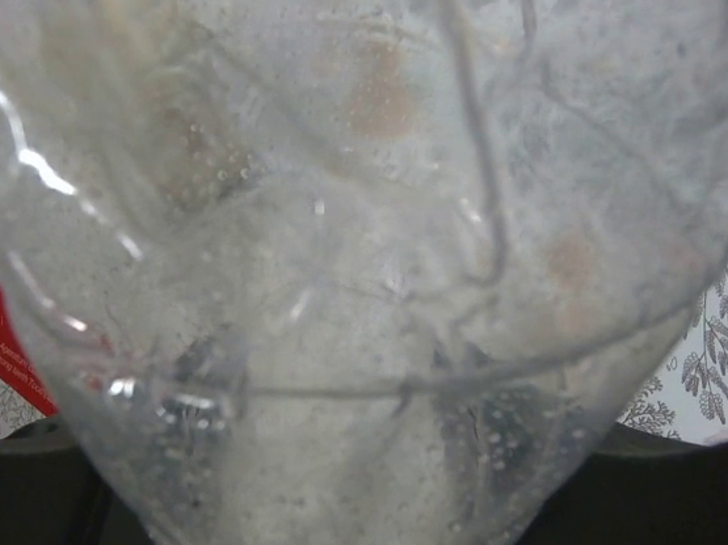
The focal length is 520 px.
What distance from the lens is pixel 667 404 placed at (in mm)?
253

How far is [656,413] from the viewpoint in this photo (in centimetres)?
25.2

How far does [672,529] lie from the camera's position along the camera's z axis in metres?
0.052

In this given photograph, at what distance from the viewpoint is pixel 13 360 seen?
10.23 inches

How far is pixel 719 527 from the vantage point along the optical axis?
0.049 meters

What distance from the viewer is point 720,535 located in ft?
0.160
